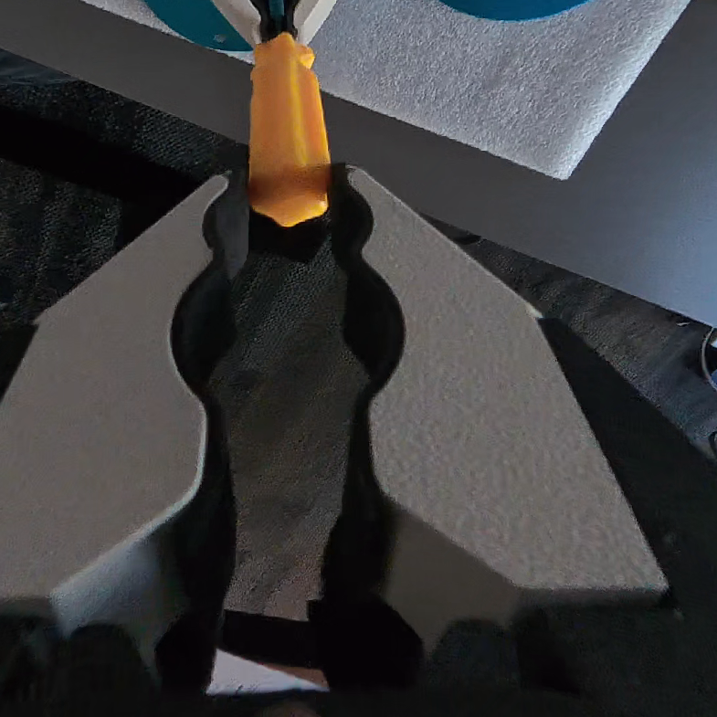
Need depth of the surface at 365,545 from the camera.
79 millimetres
camera to the screwdriver handle at 283,131 distance pls
147 millimetres
What's the camera's distance to the surface at 674,290?
403 millimetres
